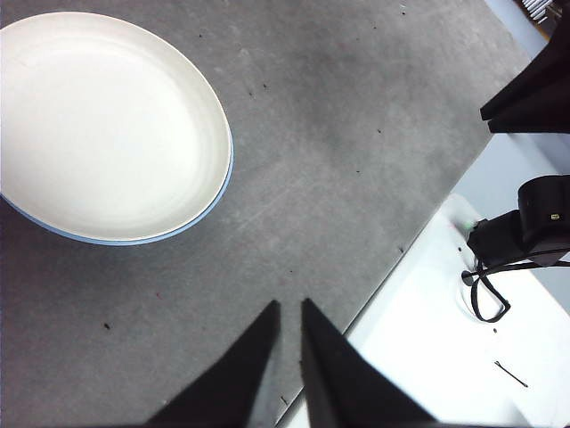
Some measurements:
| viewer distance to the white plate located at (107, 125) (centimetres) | 33.2 |
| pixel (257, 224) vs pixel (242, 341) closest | pixel (242, 341) |
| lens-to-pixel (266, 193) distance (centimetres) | 41.7 |
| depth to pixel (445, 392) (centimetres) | 43.3 |
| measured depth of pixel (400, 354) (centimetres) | 42.3 |
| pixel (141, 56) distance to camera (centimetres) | 34.5 |
